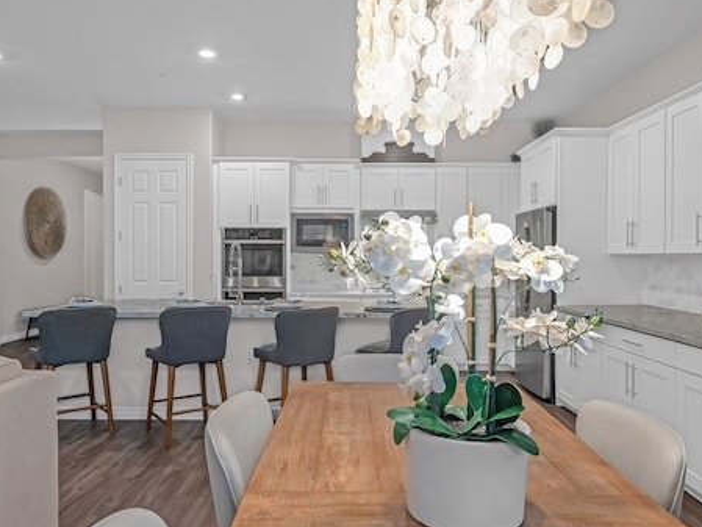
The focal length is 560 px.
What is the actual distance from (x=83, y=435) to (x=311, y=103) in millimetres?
3824

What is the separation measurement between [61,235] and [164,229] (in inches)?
167

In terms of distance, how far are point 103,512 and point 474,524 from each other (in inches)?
95.1

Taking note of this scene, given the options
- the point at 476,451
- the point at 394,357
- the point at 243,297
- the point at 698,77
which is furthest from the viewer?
the point at 243,297

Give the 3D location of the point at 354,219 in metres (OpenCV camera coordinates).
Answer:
(0.04, -0.50, 6.42)

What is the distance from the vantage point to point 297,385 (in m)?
2.18

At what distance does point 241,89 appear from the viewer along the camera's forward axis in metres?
5.43

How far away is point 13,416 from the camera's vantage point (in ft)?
6.76

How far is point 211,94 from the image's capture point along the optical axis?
5589mm

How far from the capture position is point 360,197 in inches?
253

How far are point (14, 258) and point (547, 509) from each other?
343 inches

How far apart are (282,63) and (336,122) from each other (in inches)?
79.0

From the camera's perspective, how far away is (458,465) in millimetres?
992

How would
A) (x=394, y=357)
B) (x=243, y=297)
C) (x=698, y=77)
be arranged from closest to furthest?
(x=394, y=357) < (x=698, y=77) < (x=243, y=297)

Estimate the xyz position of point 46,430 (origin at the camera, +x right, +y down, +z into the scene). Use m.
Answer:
(-1.26, 0.69, 2.27)

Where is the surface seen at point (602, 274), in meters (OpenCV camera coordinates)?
(2.13, 0.10, 4.74)

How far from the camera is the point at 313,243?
634cm

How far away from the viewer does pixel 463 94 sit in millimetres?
1498

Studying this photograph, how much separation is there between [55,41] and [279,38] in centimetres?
170

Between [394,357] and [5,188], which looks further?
[5,188]

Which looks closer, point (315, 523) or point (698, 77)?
point (315, 523)

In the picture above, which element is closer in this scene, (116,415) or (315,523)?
(315,523)

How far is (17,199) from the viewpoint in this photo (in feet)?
26.7
